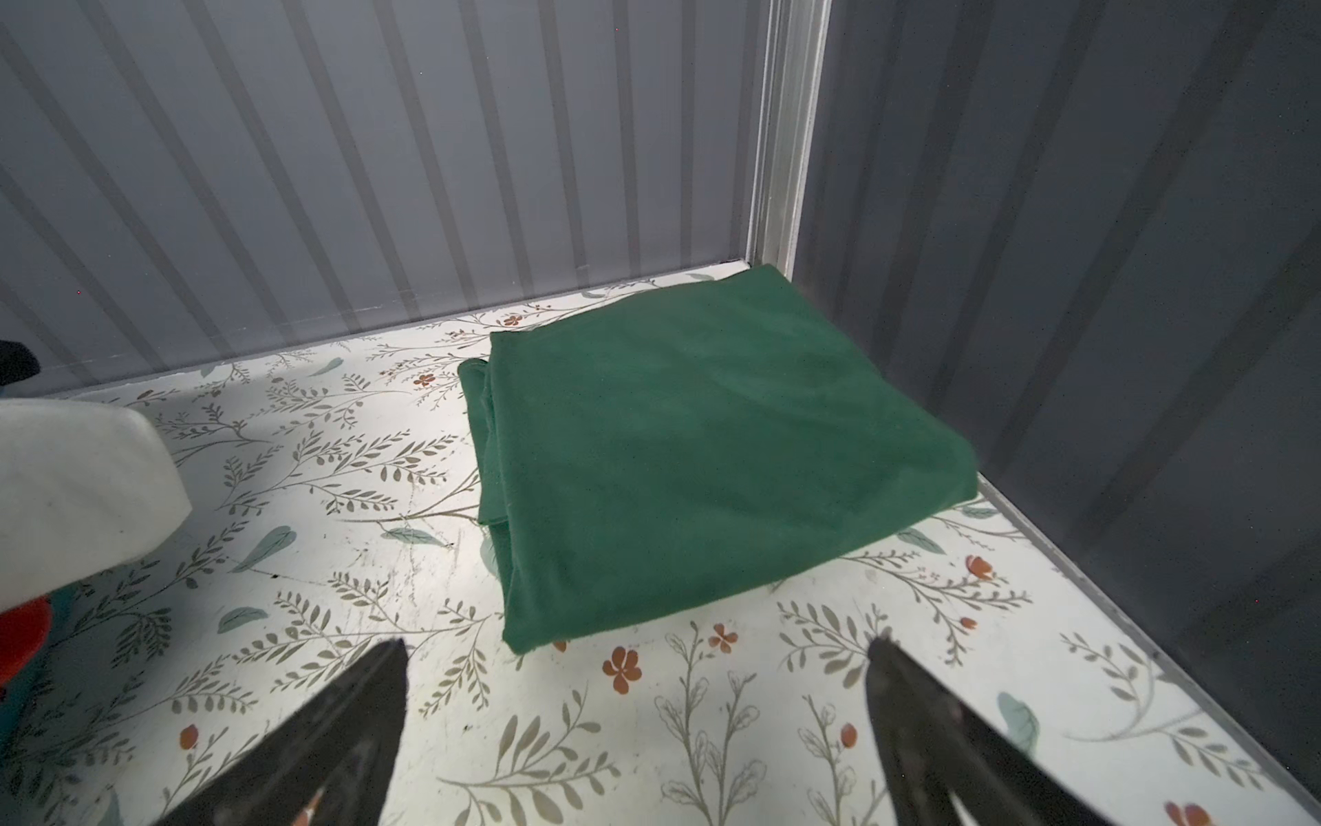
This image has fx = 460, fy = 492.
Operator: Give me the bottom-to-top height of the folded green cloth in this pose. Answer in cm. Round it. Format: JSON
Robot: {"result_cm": 4}
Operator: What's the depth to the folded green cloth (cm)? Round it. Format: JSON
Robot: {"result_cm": 23}
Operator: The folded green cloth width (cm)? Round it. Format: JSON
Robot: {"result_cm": 22}
